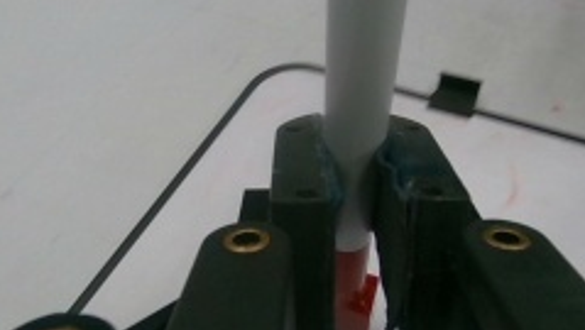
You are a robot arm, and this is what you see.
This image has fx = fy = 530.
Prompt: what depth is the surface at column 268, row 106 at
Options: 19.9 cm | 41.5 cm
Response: 19.9 cm

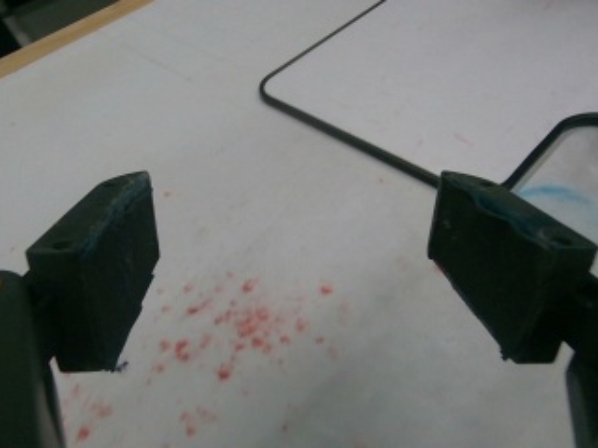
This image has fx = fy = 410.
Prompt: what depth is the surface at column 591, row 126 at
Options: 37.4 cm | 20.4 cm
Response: 20.4 cm

